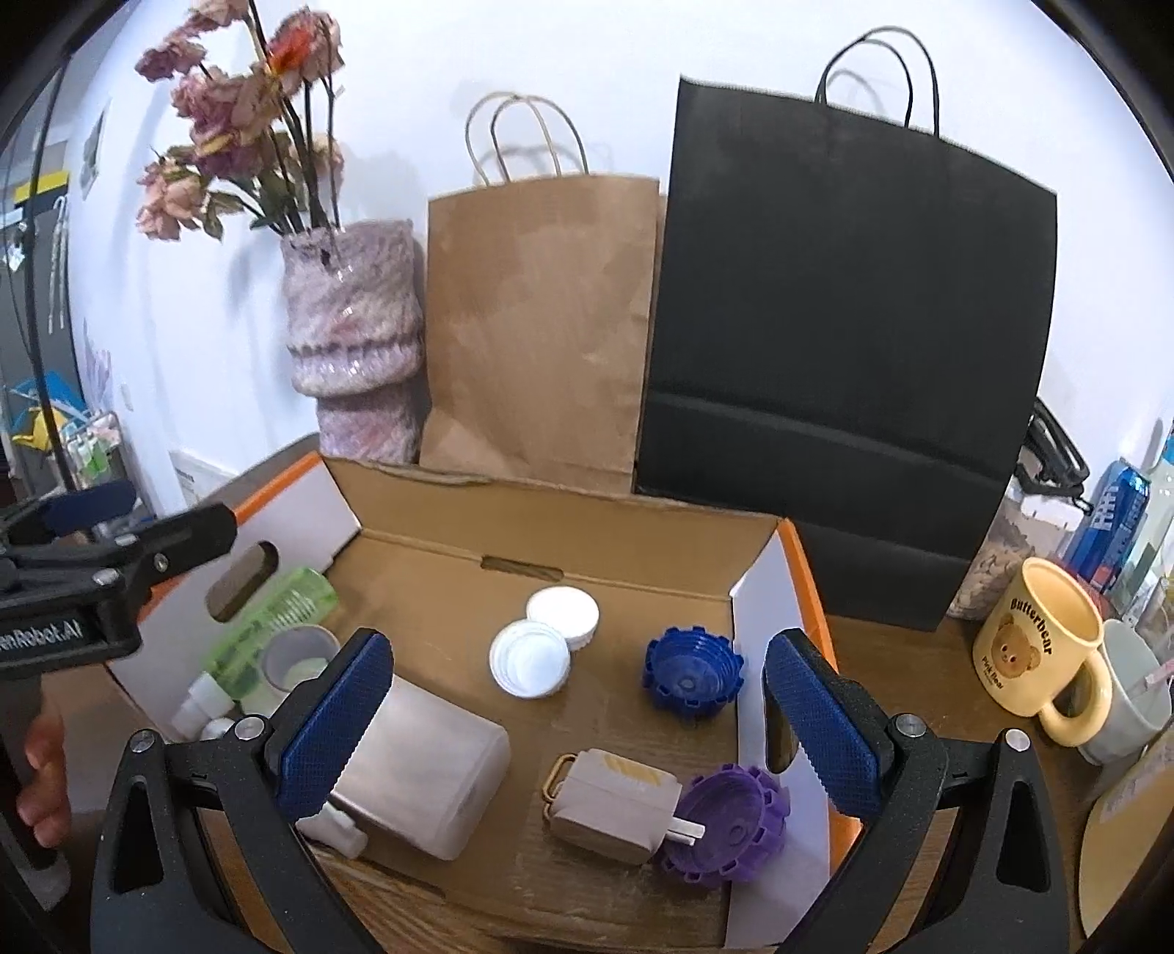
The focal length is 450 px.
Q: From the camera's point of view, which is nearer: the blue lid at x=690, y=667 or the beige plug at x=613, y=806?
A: beige plug
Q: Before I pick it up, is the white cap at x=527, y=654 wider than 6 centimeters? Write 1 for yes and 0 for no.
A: 0
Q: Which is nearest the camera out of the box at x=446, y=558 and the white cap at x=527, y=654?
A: white cap
